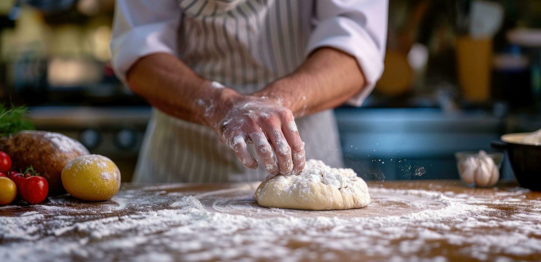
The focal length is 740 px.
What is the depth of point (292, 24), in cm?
152.2
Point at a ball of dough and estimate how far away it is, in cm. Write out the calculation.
Location: (314, 189)
Edge pixels: (254, 194), (367, 187)
Apparent size = √((367 - 254)² + (194 - 187)²) = 113 px
Physical size ≈ 17.4 cm
Depth = focal length · physical size / apparent size = 740 · 17.4 / 113 = 113.9 cm
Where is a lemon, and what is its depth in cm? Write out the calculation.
Location: (91, 177)
Edge pixels: (61, 175), (119, 180)
Apparent size = √((119 - 61)² + (180 - 175)²) = 58 px
Physical size ≈ 9.1 cm
Depth = focal length · physical size / apparent size = 740 · 9.1 / 58 = 116.1 cm
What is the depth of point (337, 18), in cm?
141.3
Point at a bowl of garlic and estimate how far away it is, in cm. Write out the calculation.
Location: (479, 167)
Edge pixels: (456, 165), (499, 169)
Apparent size = √((499 - 456)² + (169 - 165)²) = 43 px
Physical size ≈ 7.7 cm
Depth = focal length · physical size / apparent size = 740 · 7.7 / 43 = 132.5 cm
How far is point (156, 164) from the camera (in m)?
1.598
